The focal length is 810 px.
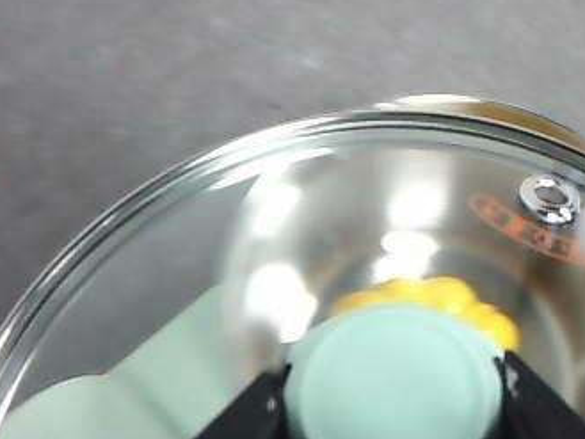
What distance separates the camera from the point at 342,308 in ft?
0.546

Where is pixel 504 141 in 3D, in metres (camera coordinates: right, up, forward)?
(0.046, 0.017, 0.171)

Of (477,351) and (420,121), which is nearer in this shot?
(477,351)

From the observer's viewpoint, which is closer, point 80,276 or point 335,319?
point 335,319

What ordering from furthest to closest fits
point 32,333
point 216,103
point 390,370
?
point 216,103 → point 32,333 → point 390,370

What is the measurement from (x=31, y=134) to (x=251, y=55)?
0.427ft

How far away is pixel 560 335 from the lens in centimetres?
16.0

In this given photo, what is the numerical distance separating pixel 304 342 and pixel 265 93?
370mm

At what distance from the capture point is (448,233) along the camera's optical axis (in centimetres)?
17.0

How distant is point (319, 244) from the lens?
172 mm

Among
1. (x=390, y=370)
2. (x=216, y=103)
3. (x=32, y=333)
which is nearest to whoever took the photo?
(x=390, y=370)

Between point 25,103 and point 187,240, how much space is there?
1.103 ft

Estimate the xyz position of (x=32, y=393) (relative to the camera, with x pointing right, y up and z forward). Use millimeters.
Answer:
(-48, -33, 162)

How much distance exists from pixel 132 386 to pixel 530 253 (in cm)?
13.8

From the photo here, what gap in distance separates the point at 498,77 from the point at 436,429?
0.407 m

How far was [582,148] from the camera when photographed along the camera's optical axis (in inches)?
6.62

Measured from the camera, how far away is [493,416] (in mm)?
103

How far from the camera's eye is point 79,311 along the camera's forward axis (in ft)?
0.544

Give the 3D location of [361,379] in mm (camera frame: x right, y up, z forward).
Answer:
(9, -21, 108)

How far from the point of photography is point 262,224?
172mm

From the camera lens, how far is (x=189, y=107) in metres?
0.470

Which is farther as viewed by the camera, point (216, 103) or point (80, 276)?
point (216, 103)

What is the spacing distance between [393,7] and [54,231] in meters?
0.242
